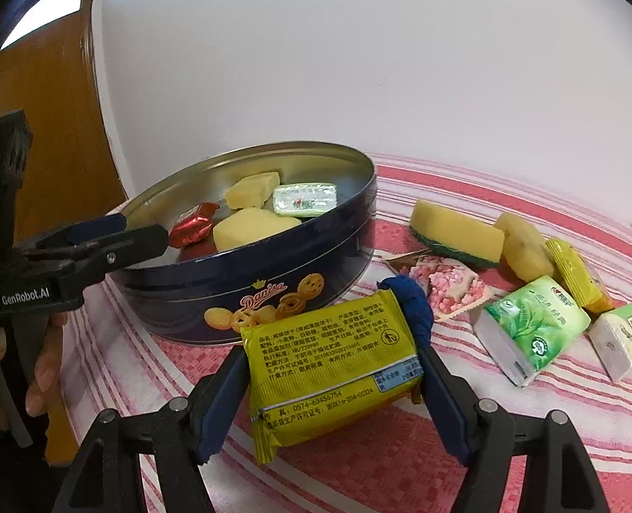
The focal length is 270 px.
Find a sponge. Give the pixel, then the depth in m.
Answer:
(456, 235), 0.168 m

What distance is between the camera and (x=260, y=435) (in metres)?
0.082

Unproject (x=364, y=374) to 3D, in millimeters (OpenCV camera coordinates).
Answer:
(18, 45, 95)

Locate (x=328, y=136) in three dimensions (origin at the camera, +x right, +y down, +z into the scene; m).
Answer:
(0.024, -0.254, 0.529)

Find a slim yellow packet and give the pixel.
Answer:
(575, 274)

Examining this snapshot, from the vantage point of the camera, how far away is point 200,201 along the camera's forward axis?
33.6 cm

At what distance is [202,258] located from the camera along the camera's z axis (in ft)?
0.409

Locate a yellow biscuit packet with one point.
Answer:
(320, 340)

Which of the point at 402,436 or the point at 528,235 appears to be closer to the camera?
the point at 402,436

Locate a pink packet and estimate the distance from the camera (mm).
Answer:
[452, 288], 158 mm

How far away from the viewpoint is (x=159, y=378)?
0.494 ft

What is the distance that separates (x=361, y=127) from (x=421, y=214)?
0.371 m

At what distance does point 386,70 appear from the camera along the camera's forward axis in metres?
0.382

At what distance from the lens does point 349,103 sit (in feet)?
1.508

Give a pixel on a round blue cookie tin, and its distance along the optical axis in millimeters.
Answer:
(241, 283), 142 millimeters

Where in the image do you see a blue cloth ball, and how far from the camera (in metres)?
(410, 310), 0.127 metres

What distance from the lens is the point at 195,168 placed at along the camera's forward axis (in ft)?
1.041

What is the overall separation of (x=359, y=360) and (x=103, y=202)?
5.923ft

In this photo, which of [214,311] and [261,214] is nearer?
[214,311]

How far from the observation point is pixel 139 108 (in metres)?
0.842

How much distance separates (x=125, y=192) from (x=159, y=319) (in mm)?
1655

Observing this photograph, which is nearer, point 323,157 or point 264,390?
point 264,390

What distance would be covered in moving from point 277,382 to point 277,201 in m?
0.159
